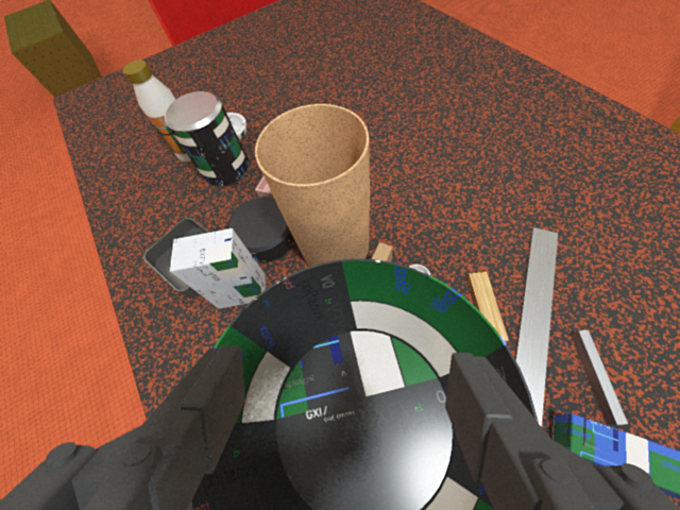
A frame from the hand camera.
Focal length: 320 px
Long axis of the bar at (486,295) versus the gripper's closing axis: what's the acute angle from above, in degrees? 84 deg
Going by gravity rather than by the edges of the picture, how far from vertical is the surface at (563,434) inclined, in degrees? 0 deg
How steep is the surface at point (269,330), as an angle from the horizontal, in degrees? 75 deg
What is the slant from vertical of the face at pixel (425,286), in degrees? 7 deg
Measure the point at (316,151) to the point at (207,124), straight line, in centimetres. 15.9 cm
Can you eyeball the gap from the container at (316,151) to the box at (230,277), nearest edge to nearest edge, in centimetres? 5.0 cm
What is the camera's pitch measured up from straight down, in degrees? 29 deg
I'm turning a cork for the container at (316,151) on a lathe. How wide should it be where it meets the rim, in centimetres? 9.2 cm
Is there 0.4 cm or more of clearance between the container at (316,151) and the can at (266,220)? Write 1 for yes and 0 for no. 1
